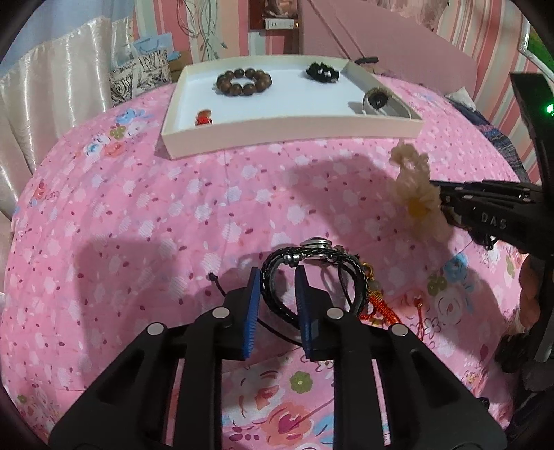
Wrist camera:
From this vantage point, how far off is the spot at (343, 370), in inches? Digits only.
1.9
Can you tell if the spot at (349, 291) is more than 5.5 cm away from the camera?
yep
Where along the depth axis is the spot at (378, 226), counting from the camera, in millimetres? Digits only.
165
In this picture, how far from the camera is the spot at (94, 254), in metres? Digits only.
0.135
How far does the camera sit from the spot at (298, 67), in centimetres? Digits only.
33.9
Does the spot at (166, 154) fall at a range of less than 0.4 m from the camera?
yep
